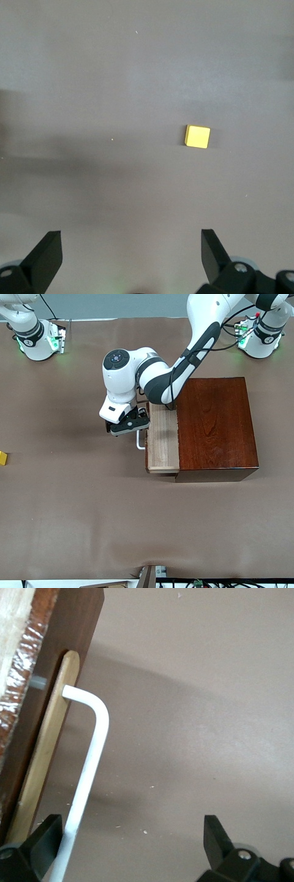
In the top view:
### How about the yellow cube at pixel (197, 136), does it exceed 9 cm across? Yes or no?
No.

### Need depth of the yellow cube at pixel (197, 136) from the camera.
0.573 m.

